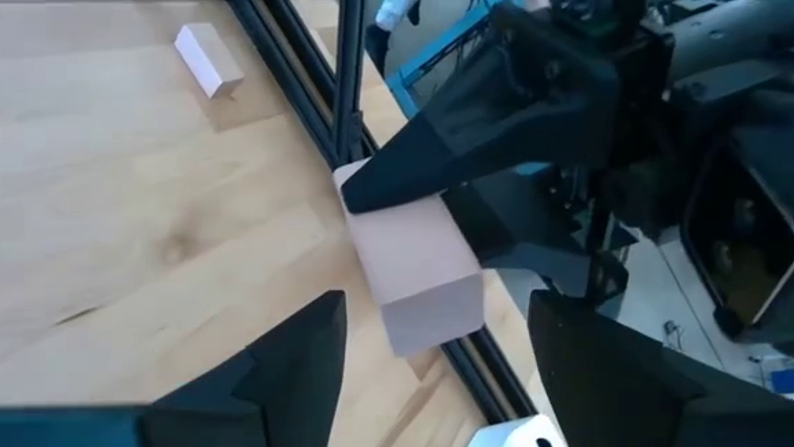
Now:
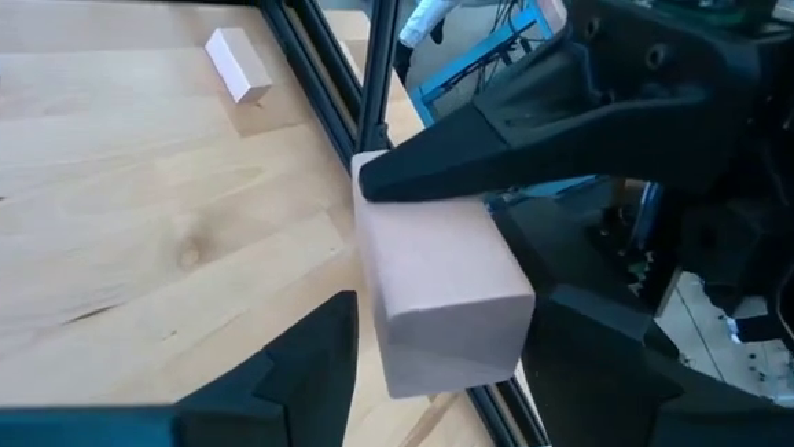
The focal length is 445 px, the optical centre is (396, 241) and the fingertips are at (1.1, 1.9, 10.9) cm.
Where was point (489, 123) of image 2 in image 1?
[437, 134]
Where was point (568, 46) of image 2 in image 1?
[494, 49]
